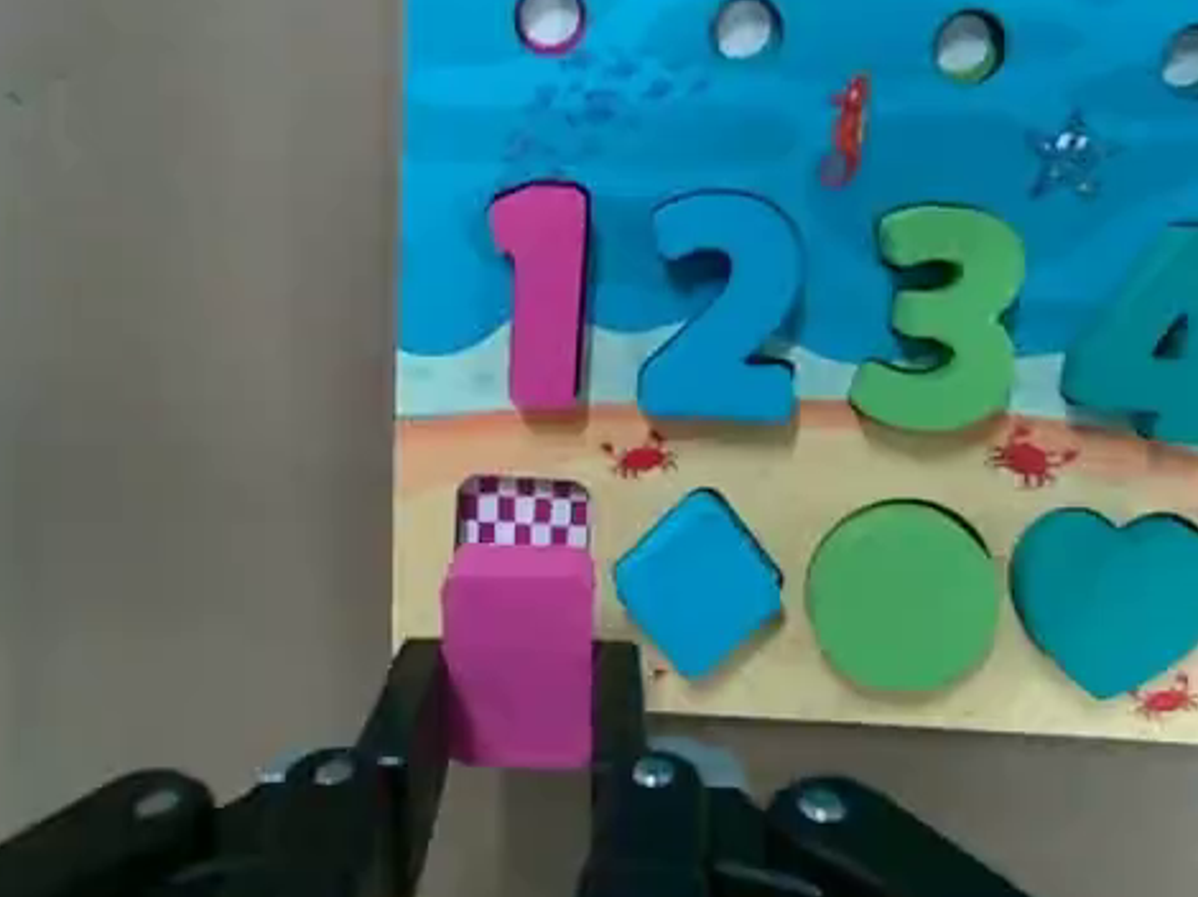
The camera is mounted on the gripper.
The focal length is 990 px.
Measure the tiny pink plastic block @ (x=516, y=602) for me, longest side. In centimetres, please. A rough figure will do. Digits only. 3
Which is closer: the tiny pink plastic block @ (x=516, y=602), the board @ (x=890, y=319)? tiny pink plastic block
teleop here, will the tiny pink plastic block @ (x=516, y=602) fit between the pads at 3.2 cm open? yes
